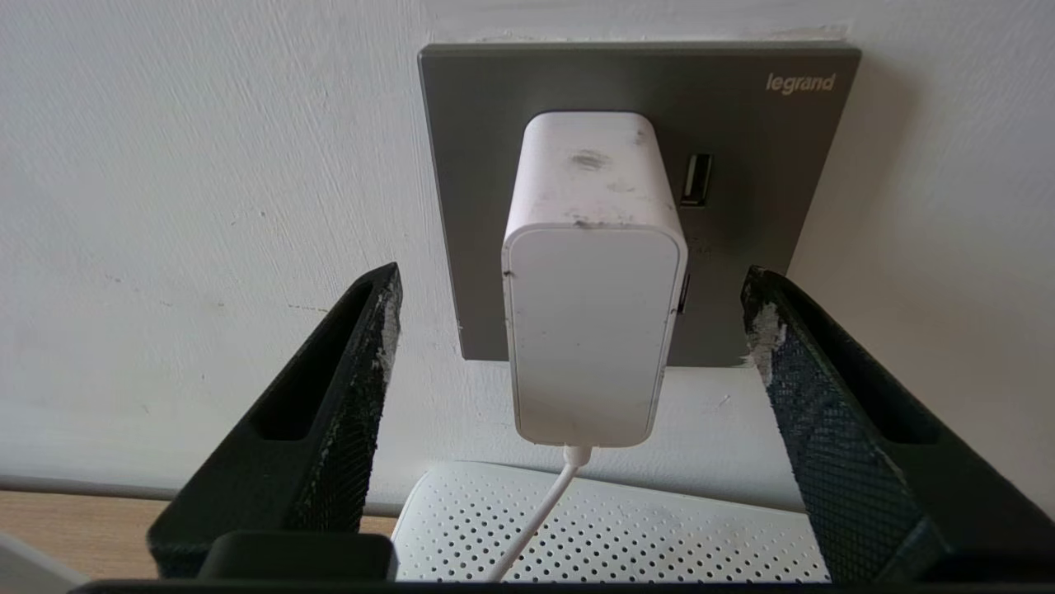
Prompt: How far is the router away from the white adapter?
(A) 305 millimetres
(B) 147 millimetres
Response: (B)

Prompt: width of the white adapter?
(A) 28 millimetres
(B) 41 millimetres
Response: (A)

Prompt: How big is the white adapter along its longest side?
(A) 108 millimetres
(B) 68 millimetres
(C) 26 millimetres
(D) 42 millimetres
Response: (B)

